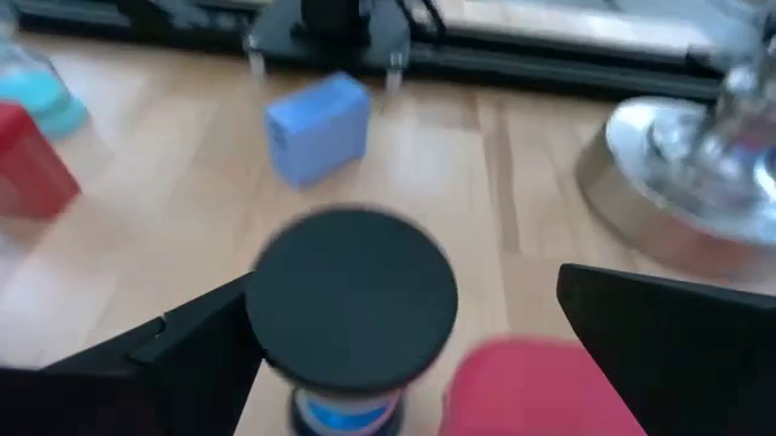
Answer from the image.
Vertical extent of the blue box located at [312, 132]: 5.0 centimetres
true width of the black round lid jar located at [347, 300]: 4.5 centimetres
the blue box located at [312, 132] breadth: 6.3 centimetres
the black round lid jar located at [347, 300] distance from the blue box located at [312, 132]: 14.5 centimetres
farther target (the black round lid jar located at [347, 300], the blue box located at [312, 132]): the blue box
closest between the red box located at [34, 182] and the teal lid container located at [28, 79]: the red box
